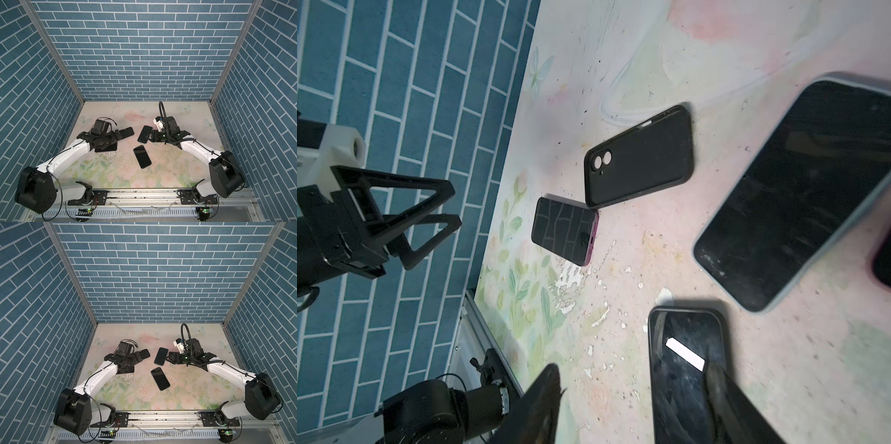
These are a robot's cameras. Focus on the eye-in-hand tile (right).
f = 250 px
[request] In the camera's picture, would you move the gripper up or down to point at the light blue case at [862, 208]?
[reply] Up.
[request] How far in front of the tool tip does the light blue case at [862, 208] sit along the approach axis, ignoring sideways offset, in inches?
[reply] 2.9 inches.
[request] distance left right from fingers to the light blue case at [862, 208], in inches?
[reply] Right 5.5 inches.
